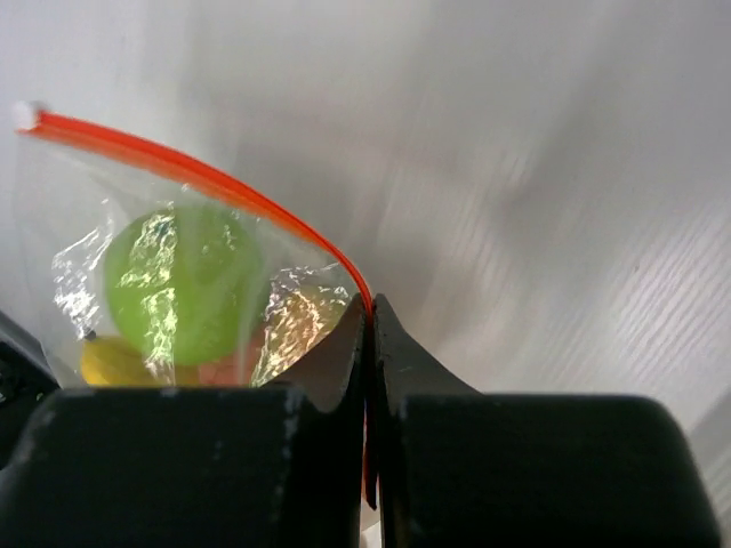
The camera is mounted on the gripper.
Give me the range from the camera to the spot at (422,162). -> 23.7 cm.
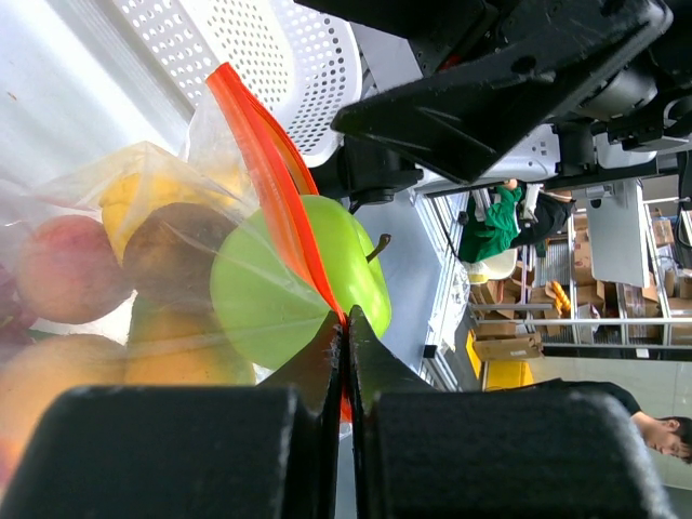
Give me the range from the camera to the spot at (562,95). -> 17.4 cm.
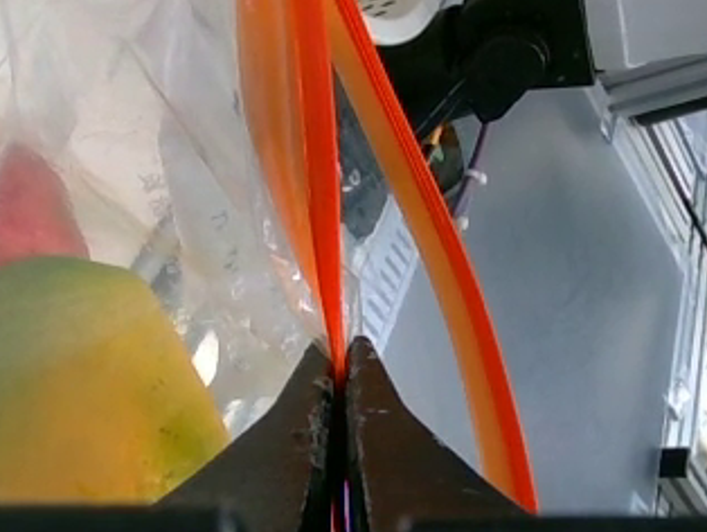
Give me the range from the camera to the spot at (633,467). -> 74.8 cm.
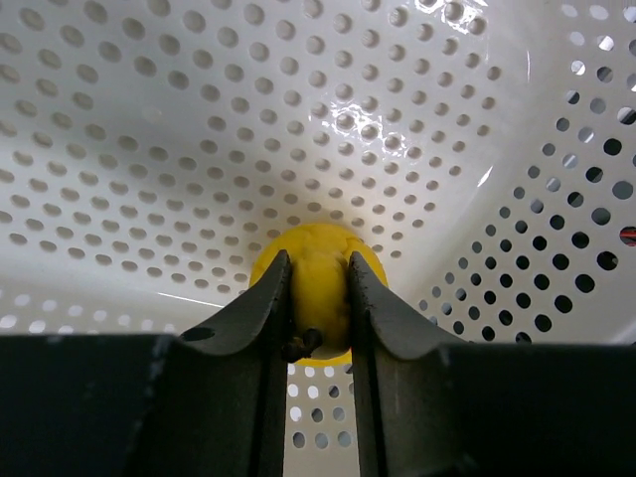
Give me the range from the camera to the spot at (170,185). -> 16.6 cm.
